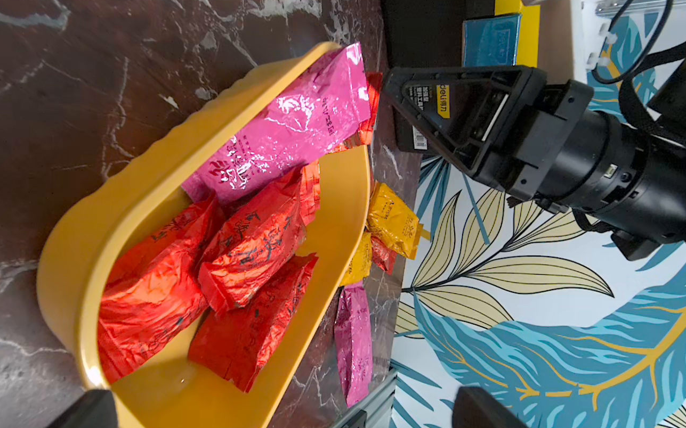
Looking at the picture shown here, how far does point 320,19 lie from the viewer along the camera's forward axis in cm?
33.9

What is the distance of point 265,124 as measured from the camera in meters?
0.215

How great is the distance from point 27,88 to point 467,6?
0.434m

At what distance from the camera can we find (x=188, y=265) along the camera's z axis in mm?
186

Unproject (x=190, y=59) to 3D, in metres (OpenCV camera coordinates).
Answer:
(-0.094, -0.089, 0.205)

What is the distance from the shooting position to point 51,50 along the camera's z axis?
0.135m

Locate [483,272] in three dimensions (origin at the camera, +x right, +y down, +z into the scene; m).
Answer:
(0.271, 0.108, 0.782)

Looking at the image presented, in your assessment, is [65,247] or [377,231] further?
[377,231]

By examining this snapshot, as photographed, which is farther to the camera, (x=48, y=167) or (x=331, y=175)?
(x=331, y=175)

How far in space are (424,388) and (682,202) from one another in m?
0.656

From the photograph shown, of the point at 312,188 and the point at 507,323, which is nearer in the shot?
the point at 312,188

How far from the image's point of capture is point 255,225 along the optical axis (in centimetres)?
20.7

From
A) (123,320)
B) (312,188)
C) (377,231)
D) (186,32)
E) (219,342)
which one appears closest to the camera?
(123,320)

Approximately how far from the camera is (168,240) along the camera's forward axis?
0.588 ft

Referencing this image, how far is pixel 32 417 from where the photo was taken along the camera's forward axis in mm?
149

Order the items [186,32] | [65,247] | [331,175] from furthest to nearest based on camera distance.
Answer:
[331,175], [186,32], [65,247]

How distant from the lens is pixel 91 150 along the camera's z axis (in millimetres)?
157

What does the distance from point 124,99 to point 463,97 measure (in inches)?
8.14

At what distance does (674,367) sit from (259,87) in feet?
2.588

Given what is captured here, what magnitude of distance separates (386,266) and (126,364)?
41.6 centimetres

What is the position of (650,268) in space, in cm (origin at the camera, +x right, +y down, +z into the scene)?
(49.6, 8.2, 69.2)

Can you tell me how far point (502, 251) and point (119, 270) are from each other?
2.433 ft

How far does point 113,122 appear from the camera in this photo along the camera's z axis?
16.5 cm
